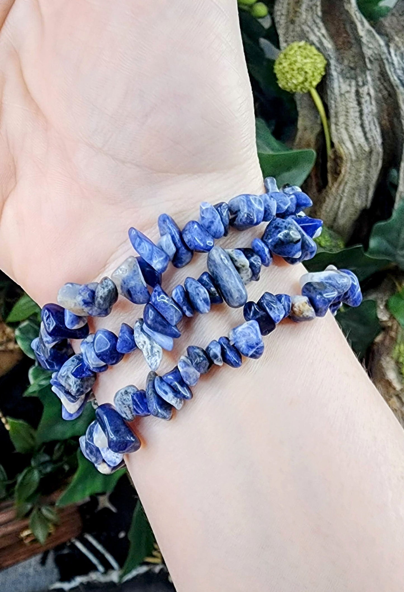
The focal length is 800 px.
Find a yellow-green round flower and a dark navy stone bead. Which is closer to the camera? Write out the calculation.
Yellow-green round flower: pixel (299, 67), depth ≈ 22.9 cm
Dark navy stone bead: pixel (226, 277), depth ≈ 16.5 cm
Depths: 16.5 < 22.9
Answer: dark navy stone bead
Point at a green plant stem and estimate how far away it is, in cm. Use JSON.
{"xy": [322, 118], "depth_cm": 24.2}
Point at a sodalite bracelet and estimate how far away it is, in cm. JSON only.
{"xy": [201, 360], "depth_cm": 16.5}
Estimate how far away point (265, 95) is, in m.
0.267
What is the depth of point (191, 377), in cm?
16.5
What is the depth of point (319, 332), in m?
0.174
